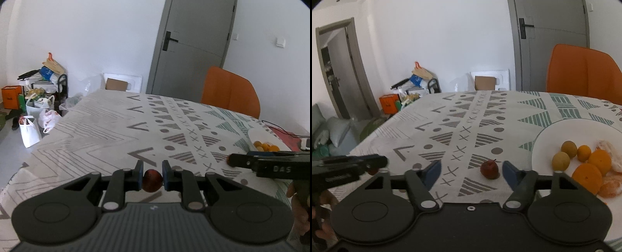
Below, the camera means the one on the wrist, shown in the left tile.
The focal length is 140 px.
Relative to the camera, the small dark red fruit at [152, 180] sits at a depth of 12.5cm.
Relative to the camera, the point at [224, 104] sits at a depth of 78.5cm.
Relative to the camera, the point at [114, 11] sits at a depth of 114.3cm.
Relative to the camera, the point at [248, 196] sits at a depth of 5.8cm.
Relative to the camera, the grey door at [193, 46] sits at a depth of 144.0cm.
Relative to the camera, the point at [194, 109] sits at a depth of 44.6cm.
